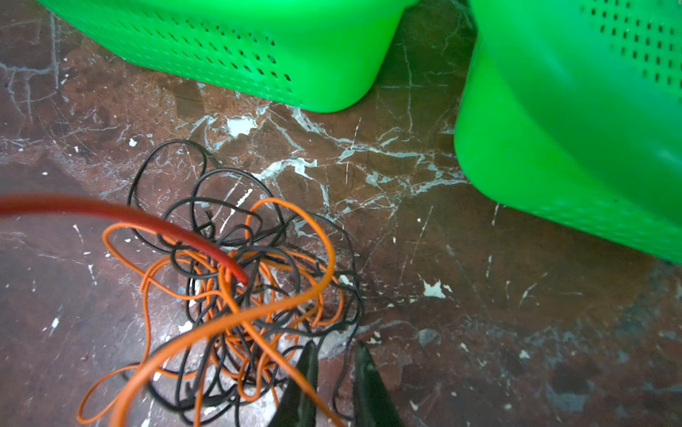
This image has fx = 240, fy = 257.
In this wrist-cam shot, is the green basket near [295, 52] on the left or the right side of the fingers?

Left.

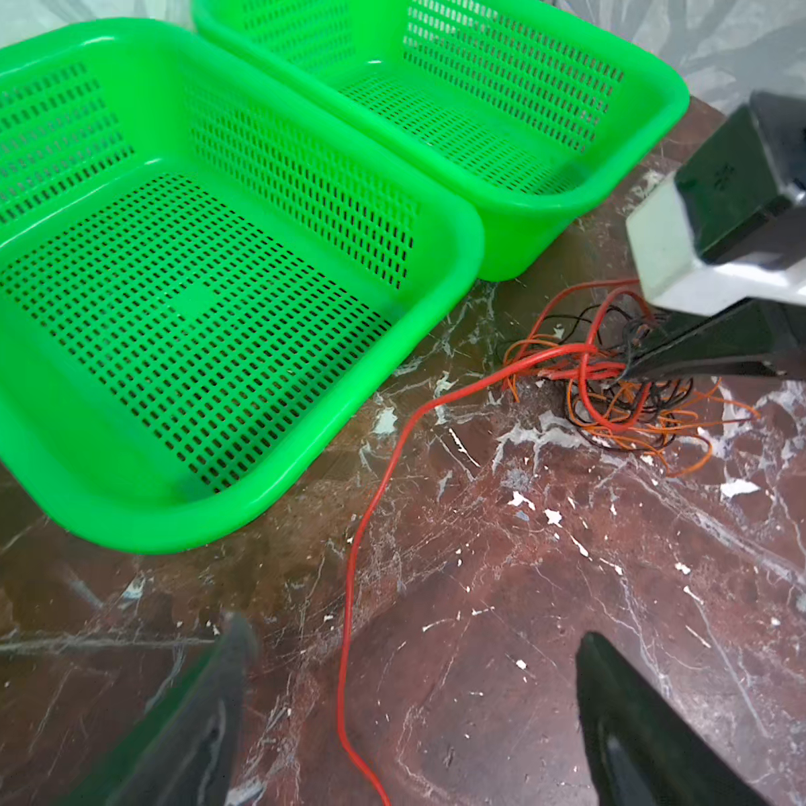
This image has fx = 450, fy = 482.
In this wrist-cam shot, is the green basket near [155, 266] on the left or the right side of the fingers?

Left.

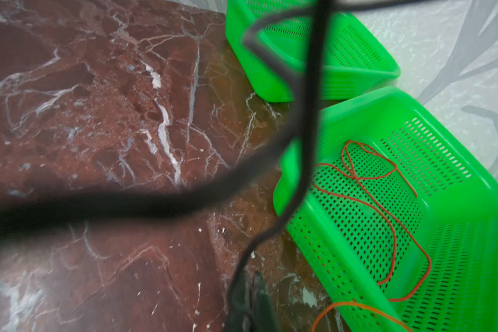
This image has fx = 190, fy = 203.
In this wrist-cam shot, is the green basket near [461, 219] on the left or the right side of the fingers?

Right.

